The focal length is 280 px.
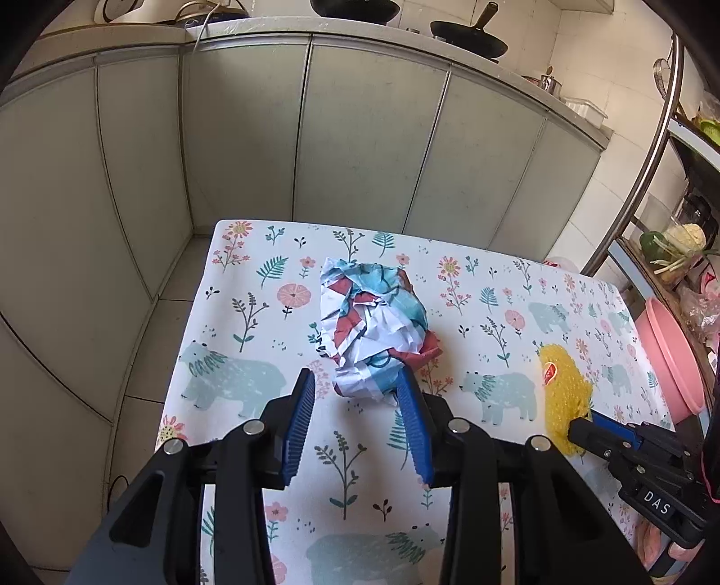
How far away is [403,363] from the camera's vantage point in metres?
0.13

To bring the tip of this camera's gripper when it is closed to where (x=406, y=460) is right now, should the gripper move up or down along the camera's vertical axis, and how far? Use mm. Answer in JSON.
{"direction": "down", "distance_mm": 46}

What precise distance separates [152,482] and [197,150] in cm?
93.5

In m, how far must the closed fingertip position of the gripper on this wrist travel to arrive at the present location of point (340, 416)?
0.03

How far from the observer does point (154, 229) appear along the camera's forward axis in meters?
0.61

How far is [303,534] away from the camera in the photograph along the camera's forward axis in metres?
0.09

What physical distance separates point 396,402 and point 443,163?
2.854 ft

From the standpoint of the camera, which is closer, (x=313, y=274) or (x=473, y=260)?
(x=313, y=274)

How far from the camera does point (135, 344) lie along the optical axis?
0.56 meters

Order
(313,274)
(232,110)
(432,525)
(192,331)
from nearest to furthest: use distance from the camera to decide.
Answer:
(432,525) → (192,331) → (313,274) → (232,110)

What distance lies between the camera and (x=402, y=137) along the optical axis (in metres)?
0.72

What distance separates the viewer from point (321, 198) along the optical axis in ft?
2.86

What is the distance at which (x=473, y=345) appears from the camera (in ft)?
0.61

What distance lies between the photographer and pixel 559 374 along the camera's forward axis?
160 mm

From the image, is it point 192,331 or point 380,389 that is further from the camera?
point 192,331

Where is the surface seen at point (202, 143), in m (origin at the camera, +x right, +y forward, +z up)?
(-0.486, 0.650, 0.505)

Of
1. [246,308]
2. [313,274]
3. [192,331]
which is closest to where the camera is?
[192,331]

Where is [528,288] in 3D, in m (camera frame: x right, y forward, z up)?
(0.172, 0.244, 0.018)

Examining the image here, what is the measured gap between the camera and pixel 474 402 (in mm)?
157

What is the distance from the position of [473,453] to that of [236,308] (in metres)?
0.16

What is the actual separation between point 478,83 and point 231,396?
0.95 metres

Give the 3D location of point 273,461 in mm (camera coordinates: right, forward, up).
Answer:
(-24, 66, -43)

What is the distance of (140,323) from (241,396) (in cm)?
70.0

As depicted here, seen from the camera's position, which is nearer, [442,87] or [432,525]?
[432,525]

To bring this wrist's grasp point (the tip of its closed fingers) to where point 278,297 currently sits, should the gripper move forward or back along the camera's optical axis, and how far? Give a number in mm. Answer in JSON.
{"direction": "forward", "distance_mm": 52}

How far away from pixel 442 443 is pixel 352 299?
81 mm

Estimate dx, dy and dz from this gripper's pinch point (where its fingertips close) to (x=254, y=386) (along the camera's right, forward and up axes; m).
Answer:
(-0.057, 0.009, -0.009)
